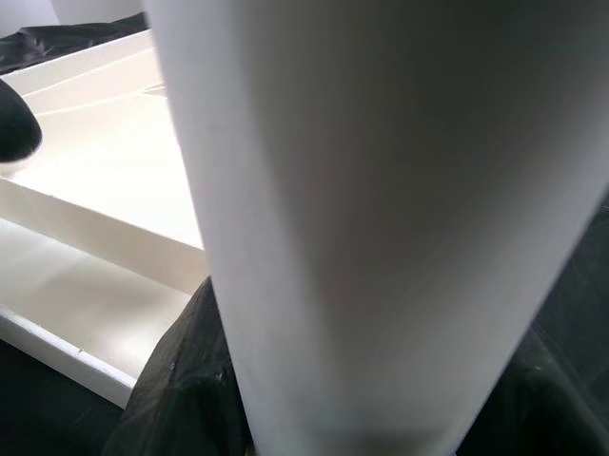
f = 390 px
The distance between the lens and the spot at [470, 64] is 41 mm.
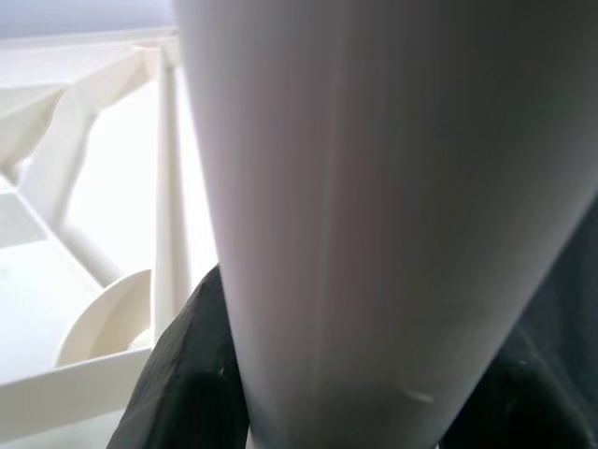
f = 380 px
The distance between the lens and the spot at [435, 428] is 63 mm.
